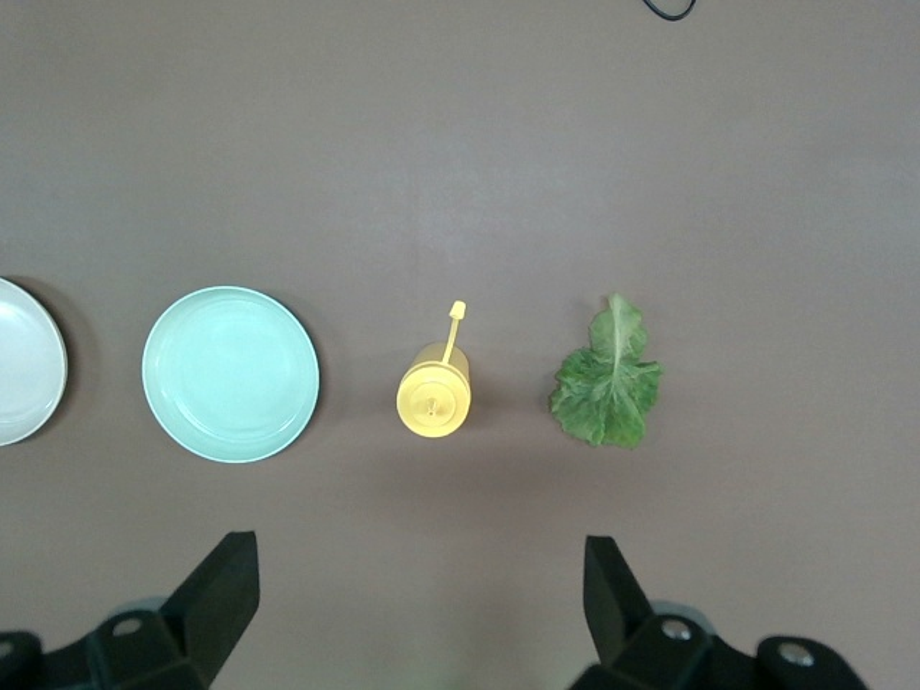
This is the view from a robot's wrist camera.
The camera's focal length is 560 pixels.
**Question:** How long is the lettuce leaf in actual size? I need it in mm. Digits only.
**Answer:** 159

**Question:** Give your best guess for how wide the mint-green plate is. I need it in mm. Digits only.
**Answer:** 196

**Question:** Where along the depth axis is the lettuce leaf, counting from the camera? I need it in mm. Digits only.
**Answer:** 612

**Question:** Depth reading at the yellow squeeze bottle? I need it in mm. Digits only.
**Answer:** 461

